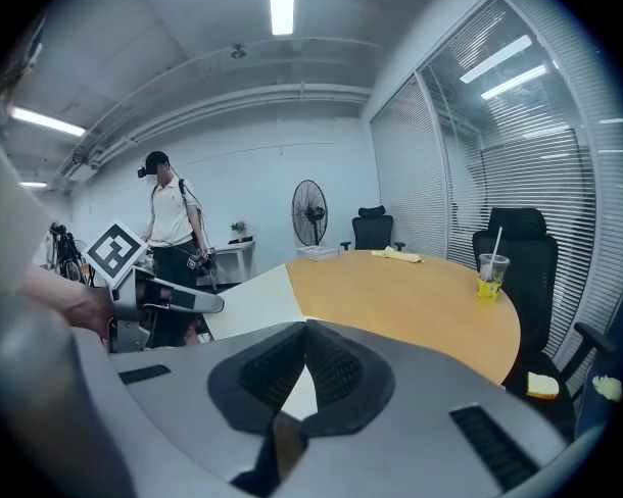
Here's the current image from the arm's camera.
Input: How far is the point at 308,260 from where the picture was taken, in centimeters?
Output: 88.8 cm, roughly.
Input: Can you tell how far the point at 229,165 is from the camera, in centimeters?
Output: Maybe 194.6 cm.
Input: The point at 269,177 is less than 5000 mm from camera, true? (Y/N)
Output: Y
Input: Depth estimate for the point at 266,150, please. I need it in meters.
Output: It's 1.970 m away.
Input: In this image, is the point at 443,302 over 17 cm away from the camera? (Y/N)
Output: Y
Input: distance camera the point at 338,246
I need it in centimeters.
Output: Looks like 224.6 cm.
